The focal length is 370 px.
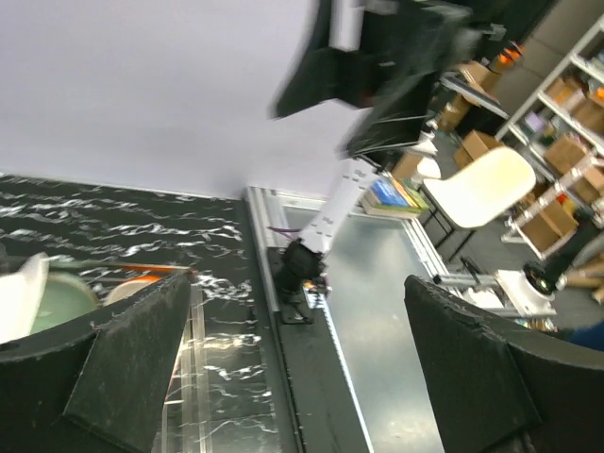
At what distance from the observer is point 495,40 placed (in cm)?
39.4

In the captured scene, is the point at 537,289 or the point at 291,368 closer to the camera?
the point at 291,368

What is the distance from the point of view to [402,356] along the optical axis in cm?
81.6

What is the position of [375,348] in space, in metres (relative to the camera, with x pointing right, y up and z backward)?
(0.156, -0.259, -0.800)

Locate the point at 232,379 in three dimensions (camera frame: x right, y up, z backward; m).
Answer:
(-0.123, -0.261, -0.637)

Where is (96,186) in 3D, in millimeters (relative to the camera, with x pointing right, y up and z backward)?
(-452, 95, -799)

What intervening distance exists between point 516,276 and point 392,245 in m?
0.449

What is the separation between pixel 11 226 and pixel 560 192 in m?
3.962

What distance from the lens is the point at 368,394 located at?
71.7 cm

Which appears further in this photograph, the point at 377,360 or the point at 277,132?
the point at 277,132

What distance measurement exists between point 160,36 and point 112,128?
225 mm

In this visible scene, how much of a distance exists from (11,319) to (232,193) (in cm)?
64.4

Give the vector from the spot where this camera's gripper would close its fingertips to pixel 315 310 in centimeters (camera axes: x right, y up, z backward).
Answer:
(2.9, -15.6, -65.6)

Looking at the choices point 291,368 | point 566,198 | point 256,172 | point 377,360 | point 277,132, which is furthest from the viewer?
point 566,198

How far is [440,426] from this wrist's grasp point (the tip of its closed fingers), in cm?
7.1

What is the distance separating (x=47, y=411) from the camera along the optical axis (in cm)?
6.4

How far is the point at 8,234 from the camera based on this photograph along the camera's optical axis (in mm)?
648

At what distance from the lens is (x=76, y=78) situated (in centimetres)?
68.2

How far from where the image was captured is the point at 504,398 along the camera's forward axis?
7.7 centimetres

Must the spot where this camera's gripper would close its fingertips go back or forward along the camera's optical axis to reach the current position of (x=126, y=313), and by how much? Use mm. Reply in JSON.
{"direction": "back", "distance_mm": 55}

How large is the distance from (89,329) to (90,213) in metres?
0.768

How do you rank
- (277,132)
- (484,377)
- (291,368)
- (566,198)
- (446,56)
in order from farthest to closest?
(566,198) > (277,132) > (291,368) > (446,56) > (484,377)

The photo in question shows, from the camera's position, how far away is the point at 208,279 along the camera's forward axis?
75.3cm

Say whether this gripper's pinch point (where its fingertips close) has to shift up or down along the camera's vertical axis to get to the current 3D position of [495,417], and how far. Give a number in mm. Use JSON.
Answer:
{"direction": "down", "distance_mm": 22}

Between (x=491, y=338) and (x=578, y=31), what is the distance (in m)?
4.878

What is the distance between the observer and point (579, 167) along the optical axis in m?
3.205

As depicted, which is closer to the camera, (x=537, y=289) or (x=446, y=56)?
(x=446, y=56)
